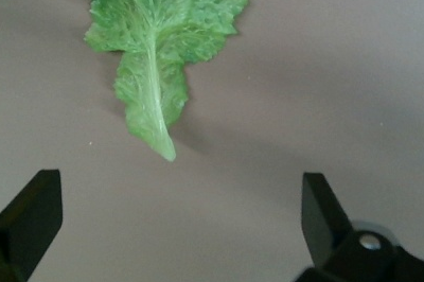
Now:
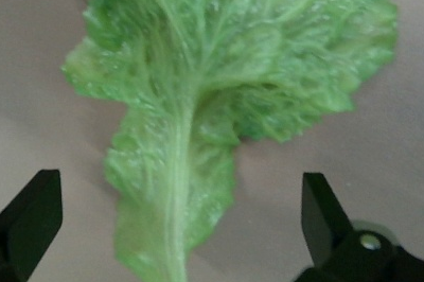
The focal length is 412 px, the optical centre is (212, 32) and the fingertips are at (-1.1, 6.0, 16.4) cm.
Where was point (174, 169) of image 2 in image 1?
[150, 76]
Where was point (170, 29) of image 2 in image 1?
[136, 7]
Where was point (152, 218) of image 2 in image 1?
[145, 107]
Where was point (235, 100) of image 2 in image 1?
[178, 41]
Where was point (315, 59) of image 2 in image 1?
[210, 9]
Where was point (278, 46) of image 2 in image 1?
[190, 4]
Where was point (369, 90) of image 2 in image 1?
[244, 22]
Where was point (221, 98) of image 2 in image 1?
[170, 40]
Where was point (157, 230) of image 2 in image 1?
[148, 111]
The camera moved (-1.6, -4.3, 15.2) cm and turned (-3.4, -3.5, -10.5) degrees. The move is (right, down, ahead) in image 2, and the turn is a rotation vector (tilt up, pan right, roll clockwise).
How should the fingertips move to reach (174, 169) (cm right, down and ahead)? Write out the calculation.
Same point in image 1: (150, 76)
Lens distortion: small
Corrected for the turn = (150, 76) rotated by (3.4, 3.5, 10.5) degrees = (171, 42)
Shift in y = 42 - 169 = -127 px
Pixels from centre = 42 - 32 = 10 px
Depth = (focal length * move down - pixels from centre * move ahead) / shift = (412 * (-4.3) - 10 * 15.2) / (-127) = (-1771.6 - 152) / (-127) = -1923.6 / (-127) = 15.1 cm
Right of the camera = (x - centre x) * depth / focal length = (174 - 212) * 15.1 / 412 = -1.4 cm
Down from the camera = (y - centre y) * depth / focal length = (169 - 32) * 15.1 / 412 = 5.0 cm
From the fingertips = (right, down, depth) - fingertips = (-1.4, 5.0, 15.1) - (-1.1, 6.0, 16.4) = (-0.3, -1.0, -1.3) cm
Would closing now pinch that exact spot? maybe
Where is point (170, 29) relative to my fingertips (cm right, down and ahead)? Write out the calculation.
Same point in image 1: (136, 7)
Lens distortion: small
Corrected for the turn = (136, 7) rotated by (3.4, 3.5, 10.5) degrees = (169, -28)
Shift in y = -28 - 29 = -57 px
Pixels from centre = -28 - 32 = -60 px
Depth = (focal length * move down - pixels from centre * move ahead) / shift = (412 * (-4.3) - (-60) * 15.2) / (-57) = (-1771.6 - (-912)) / (-57) = -859.6 / (-57) = 15.1 cm
Right of the camera = (x - centre x) * depth / focal length = (170 - 212) * 15.1 / 412 = -1.5 cm
Down from the camera = (y - centre y) * depth / focal length = (29 - 32) * 15.1 / 412 = -0.1 cm
From the fingertips = (right, down, depth) - fingertips = (-1.5, -0.1, 15.1) - (-1.1, 6.0, 16.4) = (-0.4, -6.1, -1.3) cm
Would closing now pinch that exact spot? no
